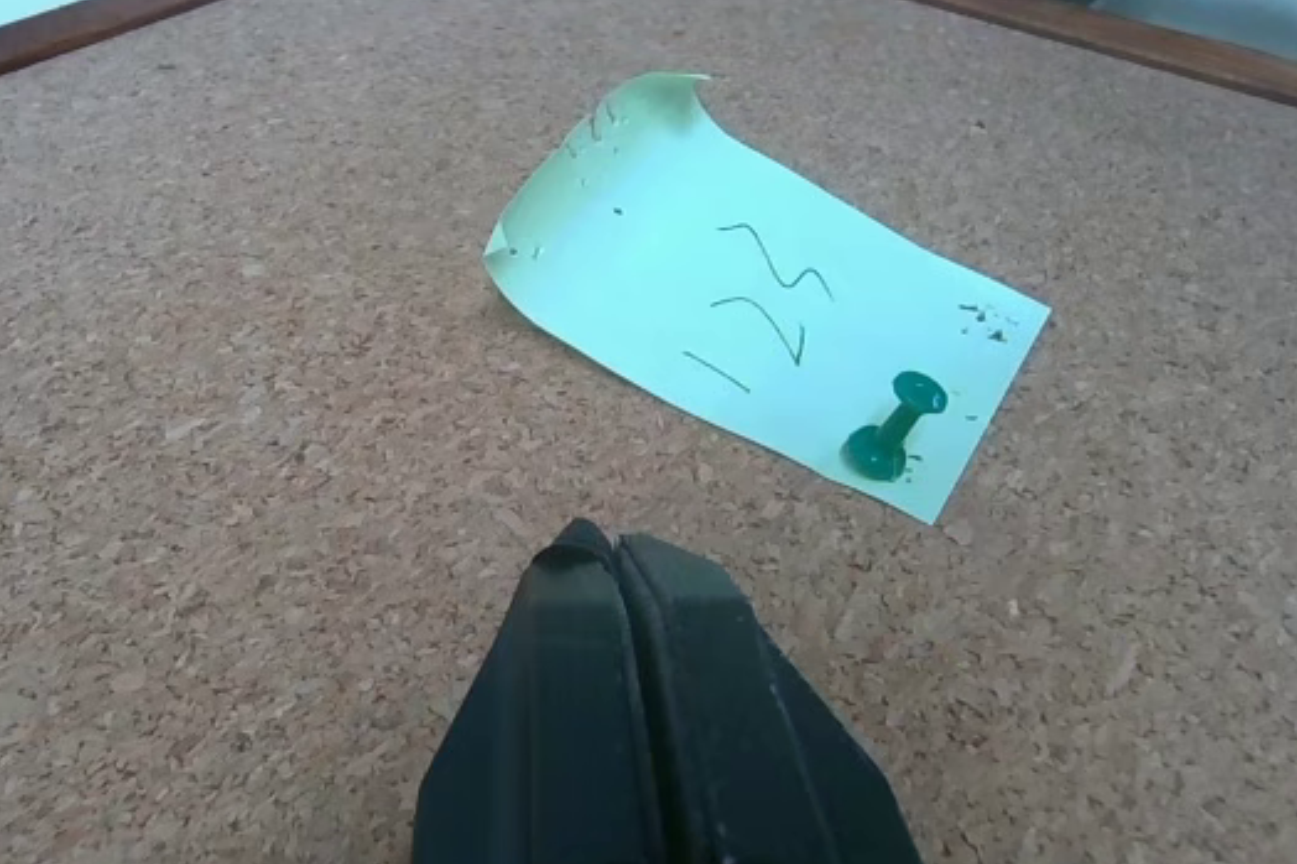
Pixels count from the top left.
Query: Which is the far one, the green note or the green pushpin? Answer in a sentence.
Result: Of the green note and the green pushpin, the one sitting further away is the green note.
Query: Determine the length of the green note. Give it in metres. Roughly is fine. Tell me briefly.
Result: Tip to tip, the green note measures about 0.07 m.
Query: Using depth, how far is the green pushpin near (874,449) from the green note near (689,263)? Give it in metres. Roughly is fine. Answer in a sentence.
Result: distance from the green pushpin near (874,449) to the green note near (689,263) is roughly 0.04 m
